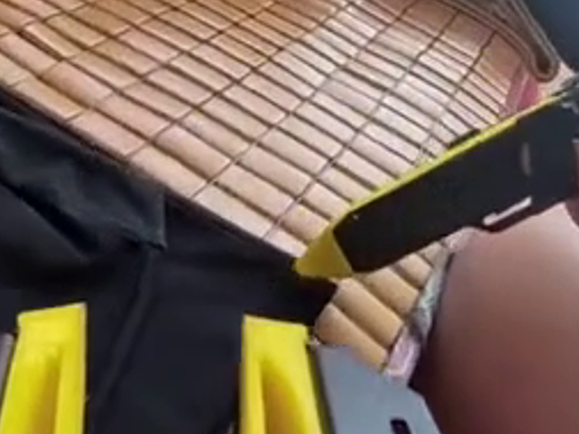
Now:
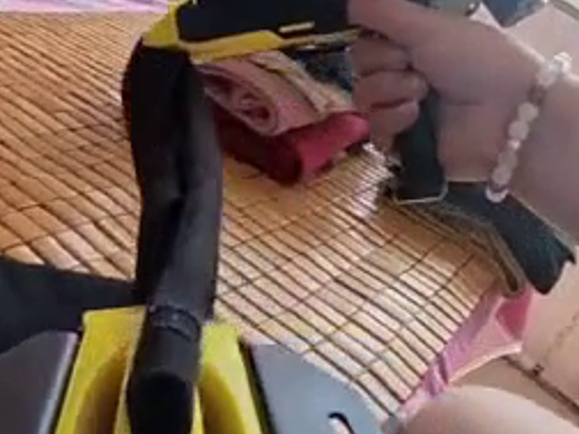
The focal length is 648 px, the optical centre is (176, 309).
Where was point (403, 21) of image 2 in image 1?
moved
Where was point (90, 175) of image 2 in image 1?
out of view
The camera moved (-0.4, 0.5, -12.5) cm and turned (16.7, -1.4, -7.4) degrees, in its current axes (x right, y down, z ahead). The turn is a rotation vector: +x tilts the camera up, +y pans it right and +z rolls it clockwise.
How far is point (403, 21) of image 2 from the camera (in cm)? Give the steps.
Same point in image 1: it moved, so can't triangulate
Depth by eye ~ 27.9 cm
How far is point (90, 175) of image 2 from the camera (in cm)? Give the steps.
Same point in image 1: out of view, so can't triangulate
Depth by eye ~ 59.0 cm
